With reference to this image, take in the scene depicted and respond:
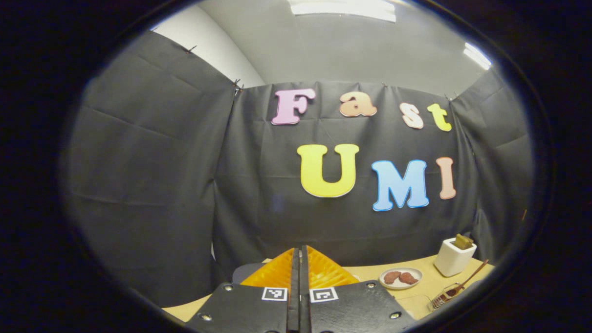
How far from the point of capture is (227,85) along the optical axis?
3.417ft

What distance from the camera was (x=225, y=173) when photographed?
92.3 centimetres

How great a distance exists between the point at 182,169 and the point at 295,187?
0.65 m

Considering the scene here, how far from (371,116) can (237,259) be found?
4.609 ft

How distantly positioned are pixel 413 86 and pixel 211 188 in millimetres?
3697

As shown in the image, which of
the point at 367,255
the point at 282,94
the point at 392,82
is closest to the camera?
the point at 367,255

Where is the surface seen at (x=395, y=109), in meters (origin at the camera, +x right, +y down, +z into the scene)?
(0.709, -0.469, 0.881)

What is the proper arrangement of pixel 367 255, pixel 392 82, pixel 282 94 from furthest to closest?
pixel 392 82, pixel 282 94, pixel 367 255

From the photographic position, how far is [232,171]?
0.92 metres

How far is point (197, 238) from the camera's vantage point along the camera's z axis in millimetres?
692

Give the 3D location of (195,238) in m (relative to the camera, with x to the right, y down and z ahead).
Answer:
(-0.592, 0.471, 0.679)

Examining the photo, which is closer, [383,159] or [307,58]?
[383,159]

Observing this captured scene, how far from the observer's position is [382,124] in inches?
34.31

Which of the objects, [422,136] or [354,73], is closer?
[422,136]

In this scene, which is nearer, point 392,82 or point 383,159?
point 383,159

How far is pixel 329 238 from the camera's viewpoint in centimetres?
75.4

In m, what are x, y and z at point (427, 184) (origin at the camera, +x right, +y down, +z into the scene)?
(0.825, 0.123, 0.713)

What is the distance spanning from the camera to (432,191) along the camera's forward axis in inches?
27.32

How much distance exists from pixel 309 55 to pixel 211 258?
11.756ft

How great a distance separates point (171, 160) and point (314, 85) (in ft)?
3.71

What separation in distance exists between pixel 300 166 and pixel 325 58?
278.5cm

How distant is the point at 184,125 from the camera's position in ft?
2.30

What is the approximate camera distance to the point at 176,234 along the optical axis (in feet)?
1.86
